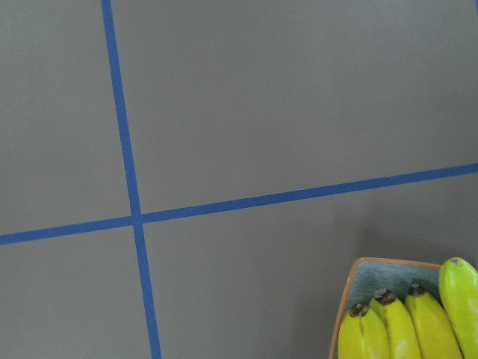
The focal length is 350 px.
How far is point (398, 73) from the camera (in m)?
0.372
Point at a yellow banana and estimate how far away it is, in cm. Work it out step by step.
Pixel: (435, 334)
Edge pixels: (415, 328), (447, 317)
Apparent span = √((447 - 415)² + (328 - 317)²) = 34 px
Actual span ≈ 3.0 cm
Depth = focal length · actual span / apparent span = 350 · 3.0 / 34 = 30.9 cm
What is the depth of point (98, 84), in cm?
36.2
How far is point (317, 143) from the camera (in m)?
0.368
